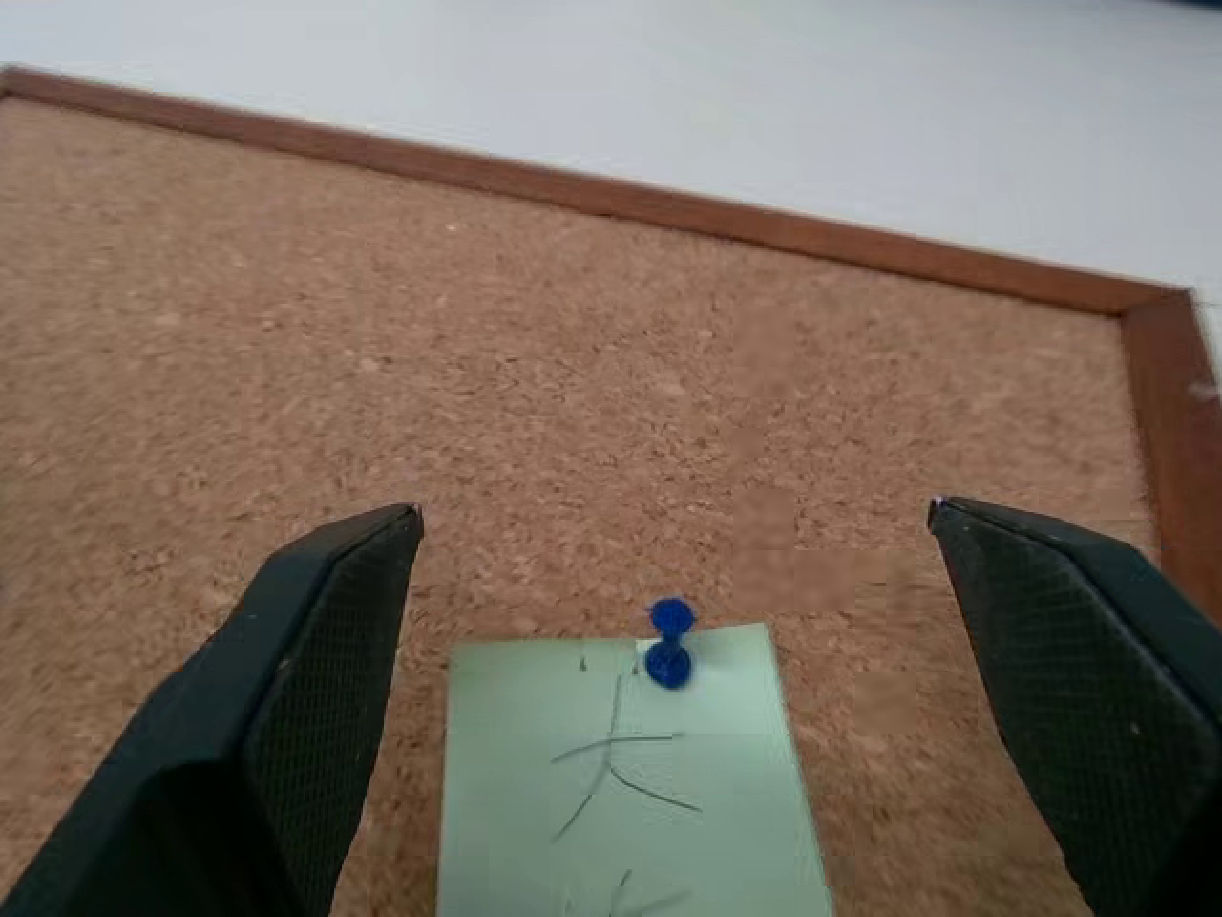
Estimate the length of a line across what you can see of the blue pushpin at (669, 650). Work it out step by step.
True size ≈ 1.3 cm
Edges: (668, 688), (671, 599)
Apparent size = sqrt((671 - 668)^2 + (688 - 599)^2) = 89 px
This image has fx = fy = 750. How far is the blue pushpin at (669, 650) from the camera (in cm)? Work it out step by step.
Distance from the camera = focal length * true size / apparent size = 750 * 1.3 / 89 = 11.0 cm
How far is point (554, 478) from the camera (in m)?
0.141
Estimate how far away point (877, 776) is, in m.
0.104
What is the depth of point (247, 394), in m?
0.155
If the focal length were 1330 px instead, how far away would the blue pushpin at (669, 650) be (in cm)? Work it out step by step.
Distance from the camera = focal length * true size / apparent size = 1330 * 1.3 / 89 = 19.4 cm
